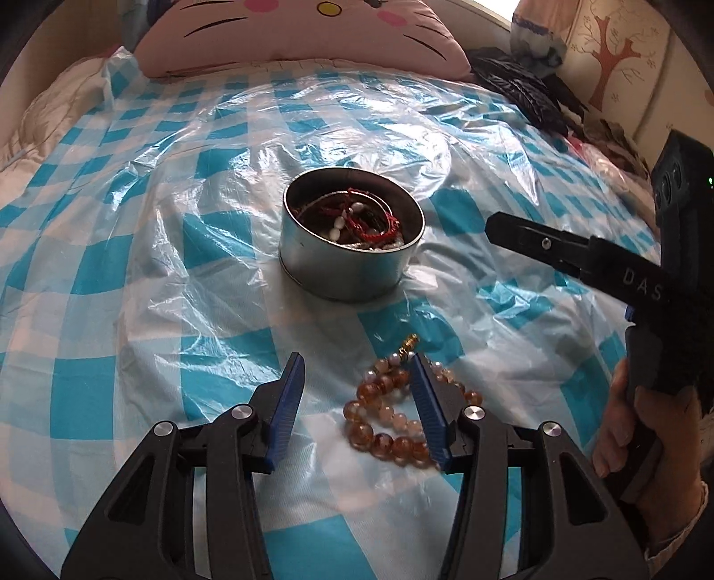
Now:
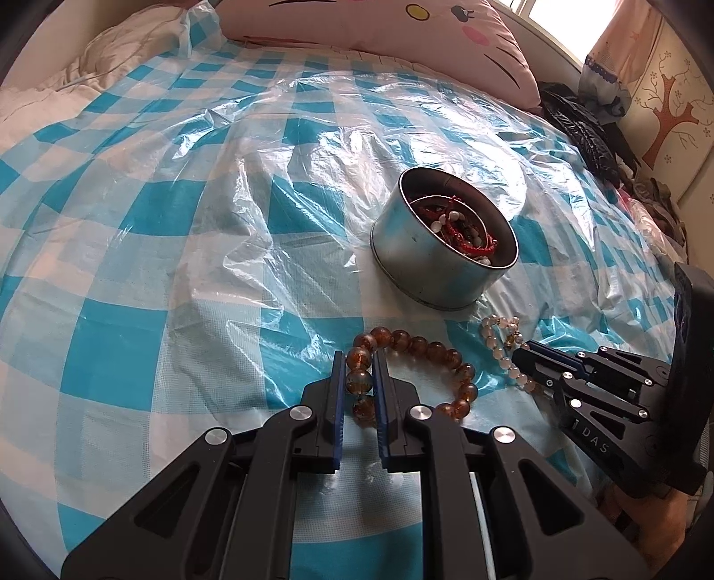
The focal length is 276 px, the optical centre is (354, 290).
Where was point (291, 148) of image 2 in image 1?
[202, 182]
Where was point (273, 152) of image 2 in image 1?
[185, 191]
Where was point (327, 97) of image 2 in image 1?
[242, 119]
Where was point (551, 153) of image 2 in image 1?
[486, 116]
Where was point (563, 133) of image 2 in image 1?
[499, 94]
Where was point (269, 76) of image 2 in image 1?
[191, 108]
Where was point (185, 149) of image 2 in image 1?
[115, 206]
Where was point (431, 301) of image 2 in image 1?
[342, 298]
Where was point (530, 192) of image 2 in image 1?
[455, 162]
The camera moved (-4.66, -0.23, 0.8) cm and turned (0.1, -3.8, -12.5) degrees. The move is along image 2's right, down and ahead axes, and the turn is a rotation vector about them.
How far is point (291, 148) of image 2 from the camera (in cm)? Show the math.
Same point in image 1: (202, 182)
Lens distortion: too large to triangulate
Estimated depth ≈ 21.2 cm
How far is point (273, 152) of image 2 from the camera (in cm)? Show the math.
Same point in image 1: (185, 191)
Lens distortion: too large to triangulate
Estimated depth ≈ 20.0 cm
